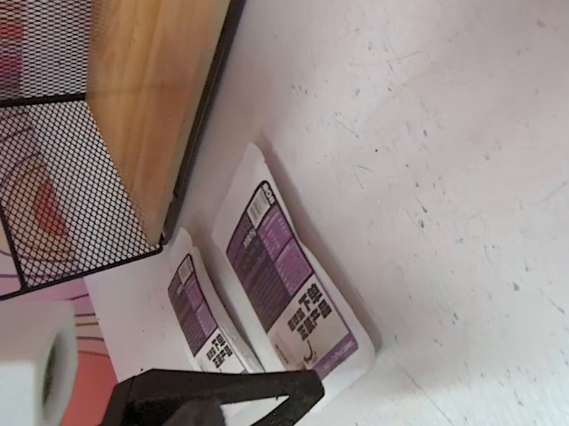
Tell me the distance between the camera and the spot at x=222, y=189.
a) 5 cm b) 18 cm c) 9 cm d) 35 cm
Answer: d
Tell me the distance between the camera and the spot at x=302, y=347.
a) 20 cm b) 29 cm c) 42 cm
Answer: b
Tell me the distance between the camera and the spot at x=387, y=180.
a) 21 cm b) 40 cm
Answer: a
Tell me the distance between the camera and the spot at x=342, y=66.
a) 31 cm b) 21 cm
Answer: b
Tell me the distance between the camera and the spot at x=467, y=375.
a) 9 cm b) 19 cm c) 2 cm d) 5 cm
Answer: b
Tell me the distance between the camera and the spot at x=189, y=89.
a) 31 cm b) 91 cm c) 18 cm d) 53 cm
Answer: a
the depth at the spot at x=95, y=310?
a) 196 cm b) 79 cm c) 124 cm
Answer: b
